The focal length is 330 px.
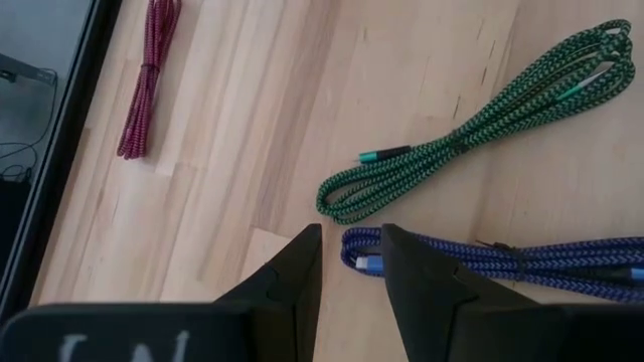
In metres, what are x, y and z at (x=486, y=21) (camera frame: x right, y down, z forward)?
(0.092, -0.093, 0.184)

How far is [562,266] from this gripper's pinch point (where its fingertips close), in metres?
0.100

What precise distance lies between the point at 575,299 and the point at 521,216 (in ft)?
0.138

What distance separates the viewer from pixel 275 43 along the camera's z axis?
9.83 inches

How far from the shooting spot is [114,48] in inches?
13.68

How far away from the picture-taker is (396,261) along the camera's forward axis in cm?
8.8

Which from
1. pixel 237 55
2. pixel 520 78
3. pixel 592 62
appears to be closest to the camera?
pixel 592 62

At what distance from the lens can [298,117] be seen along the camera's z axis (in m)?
0.229

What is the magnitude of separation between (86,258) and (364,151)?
0.287m

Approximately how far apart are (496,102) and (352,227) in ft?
0.323

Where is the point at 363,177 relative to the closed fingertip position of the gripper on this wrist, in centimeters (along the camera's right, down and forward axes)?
(1.3, -2.3, 8.1)

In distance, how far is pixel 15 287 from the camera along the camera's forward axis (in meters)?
0.328

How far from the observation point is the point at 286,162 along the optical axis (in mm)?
226

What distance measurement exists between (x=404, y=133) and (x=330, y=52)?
0.082 m

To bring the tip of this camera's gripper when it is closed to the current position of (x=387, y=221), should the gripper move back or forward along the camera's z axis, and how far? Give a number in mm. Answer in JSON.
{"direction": "forward", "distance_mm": 78}

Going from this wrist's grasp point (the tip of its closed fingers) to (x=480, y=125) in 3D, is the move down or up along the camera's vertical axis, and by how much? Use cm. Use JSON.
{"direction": "up", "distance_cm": 4.9}

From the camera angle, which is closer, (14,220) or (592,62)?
(592,62)

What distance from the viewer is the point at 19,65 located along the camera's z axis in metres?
2.106

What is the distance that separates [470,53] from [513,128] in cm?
5.5

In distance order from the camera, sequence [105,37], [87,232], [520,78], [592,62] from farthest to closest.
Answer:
[105,37]
[87,232]
[520,78]
[592,62]

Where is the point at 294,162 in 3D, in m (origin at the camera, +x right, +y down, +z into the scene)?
(-0.021, -0.015, 0.224)

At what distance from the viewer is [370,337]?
0.182 meters

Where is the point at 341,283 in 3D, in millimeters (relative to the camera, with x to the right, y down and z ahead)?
(10, 59, 195)

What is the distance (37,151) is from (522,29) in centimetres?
278.7

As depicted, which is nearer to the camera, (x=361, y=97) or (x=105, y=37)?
(x=361, y=97)

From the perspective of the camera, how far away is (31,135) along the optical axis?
2188 mm

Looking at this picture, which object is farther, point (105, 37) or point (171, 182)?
point (105, 37)
